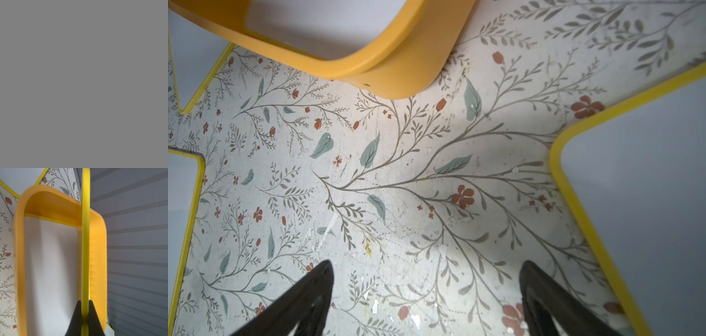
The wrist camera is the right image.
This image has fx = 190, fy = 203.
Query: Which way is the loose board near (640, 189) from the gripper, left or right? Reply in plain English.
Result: To reach the loose board near (640, 189), the hand has to go right.
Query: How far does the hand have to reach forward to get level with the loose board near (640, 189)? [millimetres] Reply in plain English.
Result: Projected onto the approach axis, the distance from the fingertips to the loose board near (640, 189) comes to 24 millimetres.
